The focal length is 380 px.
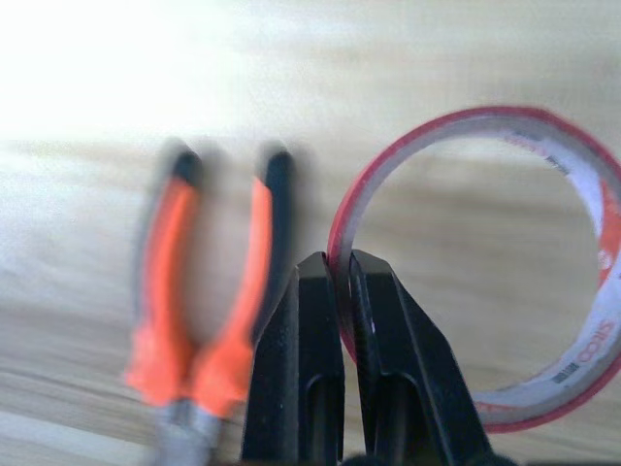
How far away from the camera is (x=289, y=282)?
7.9 centimetres

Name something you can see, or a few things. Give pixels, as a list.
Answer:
- pliers [221, 374]

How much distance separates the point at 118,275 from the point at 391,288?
5.50 inches

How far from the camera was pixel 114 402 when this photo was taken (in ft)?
0.523

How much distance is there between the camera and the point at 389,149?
0.094 meters

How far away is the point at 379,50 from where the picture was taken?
175 millimetres

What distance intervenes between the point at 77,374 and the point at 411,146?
16.8 centimetres

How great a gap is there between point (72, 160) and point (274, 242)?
0.121 metres

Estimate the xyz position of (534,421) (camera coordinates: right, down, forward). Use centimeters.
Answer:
(5.3, 4.4, 8.7)

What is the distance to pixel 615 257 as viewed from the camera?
0.089 metres

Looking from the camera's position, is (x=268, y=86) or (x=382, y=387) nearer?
(x=382, y=387)

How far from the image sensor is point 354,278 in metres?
0.082

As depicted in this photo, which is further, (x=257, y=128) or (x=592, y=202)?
(x=257, y=128)

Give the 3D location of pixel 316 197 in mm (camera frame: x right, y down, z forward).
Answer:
(4, -15, 163)

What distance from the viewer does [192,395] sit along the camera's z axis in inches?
5.60

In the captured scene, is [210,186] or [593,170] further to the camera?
[210,186]

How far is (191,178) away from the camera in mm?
163
